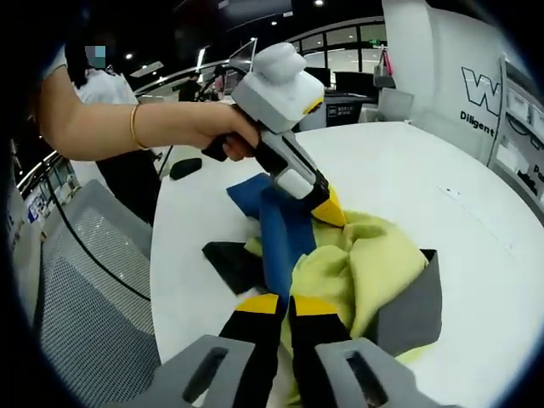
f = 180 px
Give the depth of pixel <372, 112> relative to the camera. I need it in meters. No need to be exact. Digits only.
1.77
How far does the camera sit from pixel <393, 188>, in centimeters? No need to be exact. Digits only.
30
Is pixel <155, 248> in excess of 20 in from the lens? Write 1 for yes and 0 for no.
0
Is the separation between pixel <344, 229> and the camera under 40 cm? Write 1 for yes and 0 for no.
1
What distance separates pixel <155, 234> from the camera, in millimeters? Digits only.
267
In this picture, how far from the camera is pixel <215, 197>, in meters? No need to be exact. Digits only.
0.33
